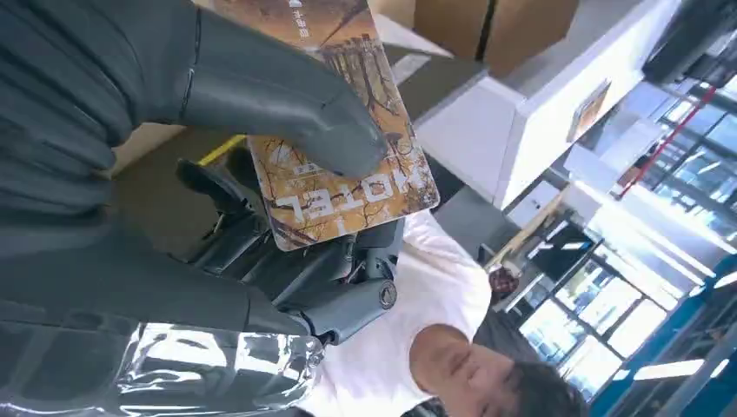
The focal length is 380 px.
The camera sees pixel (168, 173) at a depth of 35 centimeters.
